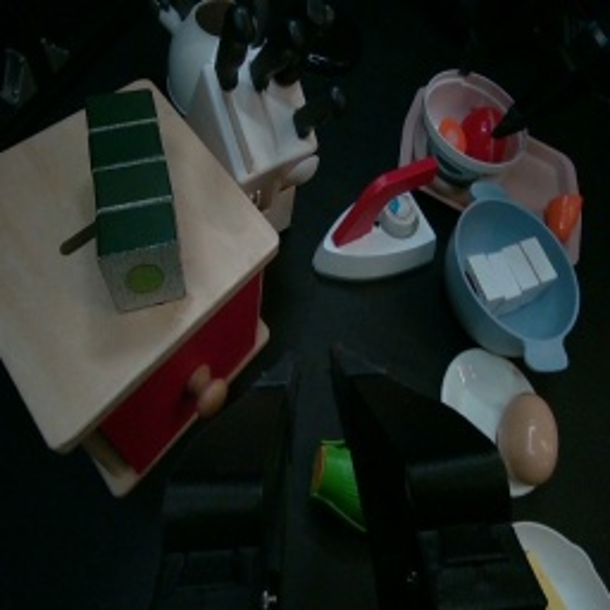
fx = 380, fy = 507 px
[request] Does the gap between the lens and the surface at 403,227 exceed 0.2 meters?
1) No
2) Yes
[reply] 2)
